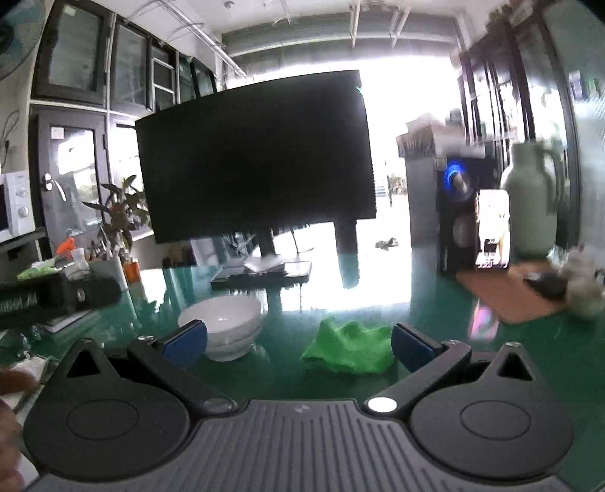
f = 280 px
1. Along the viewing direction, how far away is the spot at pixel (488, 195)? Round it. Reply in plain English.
The camera is 43 cm from the spot at pixel (488, 195).
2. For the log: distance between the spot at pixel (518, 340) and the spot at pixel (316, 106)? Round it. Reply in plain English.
Approximately 52 cm.
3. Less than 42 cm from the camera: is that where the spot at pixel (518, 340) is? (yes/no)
Yes.
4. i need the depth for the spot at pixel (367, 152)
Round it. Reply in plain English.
Somewhere near 52 cm.
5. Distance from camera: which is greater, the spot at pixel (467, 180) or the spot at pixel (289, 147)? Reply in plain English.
That would be the spot at pixel (289, 147).
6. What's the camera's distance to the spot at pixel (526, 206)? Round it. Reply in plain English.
It's about 45 cm away.
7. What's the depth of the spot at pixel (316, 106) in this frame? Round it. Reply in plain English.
50 cm, roughly.
